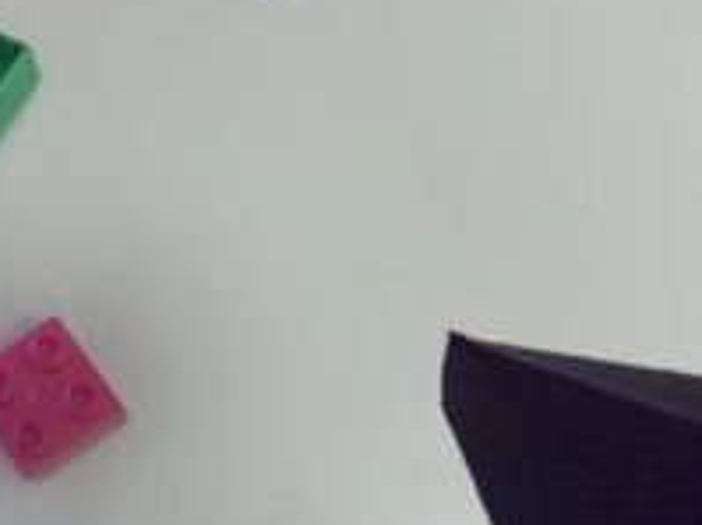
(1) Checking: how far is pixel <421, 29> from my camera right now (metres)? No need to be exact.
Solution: 0.27 m
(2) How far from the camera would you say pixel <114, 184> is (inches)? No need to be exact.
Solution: 9 in
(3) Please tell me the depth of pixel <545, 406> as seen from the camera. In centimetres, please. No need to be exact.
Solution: 9 cm
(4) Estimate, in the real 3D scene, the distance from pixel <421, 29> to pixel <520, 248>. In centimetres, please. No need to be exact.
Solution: 8 cm
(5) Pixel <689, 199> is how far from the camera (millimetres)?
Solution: 269 mm
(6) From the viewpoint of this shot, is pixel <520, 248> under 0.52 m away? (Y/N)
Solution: Y
